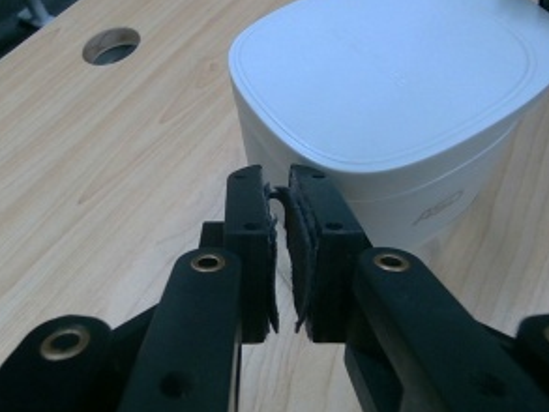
For this image, determine the depth of point x=122, y=304. Tell me briefly.
From the lens, point x=122, y=304 is about 8.1 in away.
Quick one: depth of point x=540, y=397? Tell me briefly.
From the lens, point x=540, y=397 is about 1.9 in away.
What depth would a depth sensor at the camera report for point x=29, y=42? Tell me briefly.
The distance from the camera to point x=29, y=42 is 13.8 in.
How much distance separates the camera from point x=225, y=289? Use a full sentence.
From where the picture was taken, point x=225, y=289 is about 2.6 in away.
Taking 6 in as the threshold, is point x=338, y=148 beyond it from the camera? True or false?
False
Estimate depth: point x=156, y=180. Tell me briefly.
In camera coordinates, point x=156, y=180 has a depth of 9.9 in.
What's the 3D distance point x=156, y=180 to point x=338, y=148? Use a full sentence.
A string stretched from point x=156, y=180 to point x=338, y=148 would measure 7.2 in.
Say the depth of point x=418, y=154. Tell me briefly.
Judging by eye, point x=418, y=154 is 3.5 in from the camera.
